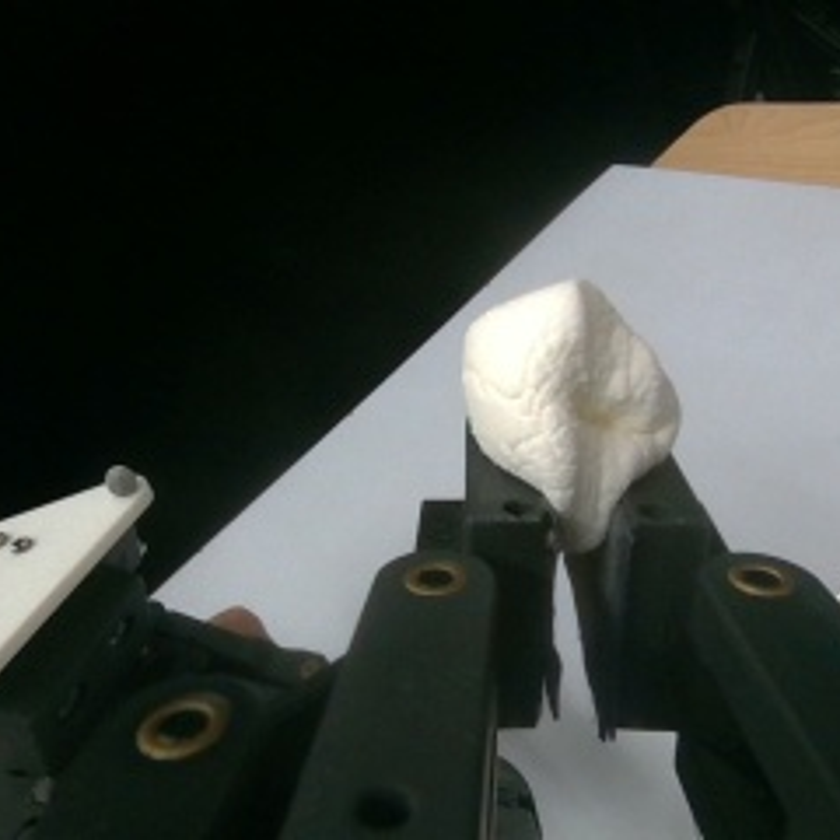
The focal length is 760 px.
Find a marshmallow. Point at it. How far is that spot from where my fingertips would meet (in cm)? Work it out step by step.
Where the fingertips would meet: at (538, 463), depth ≈ 11.2 cm
Marshmallow: at (568, 393), depth ≈ 8.8 cm
Ahead = object depth - fingertip depth = 8.8 - 11.2 = -2.4 cm
Right of the fingertips ≈ 0.2 cm
Down from the fingertips ≈ -1.0 cm
Total distance = sqrt(ahead^2 + right^2 + down^2) = sqrt((-2.4)^2 + 0.2^2 + (-1.0)^2) = 2.6 cm
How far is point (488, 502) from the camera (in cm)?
8.3
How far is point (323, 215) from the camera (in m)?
1.054
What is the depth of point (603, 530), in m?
0.089
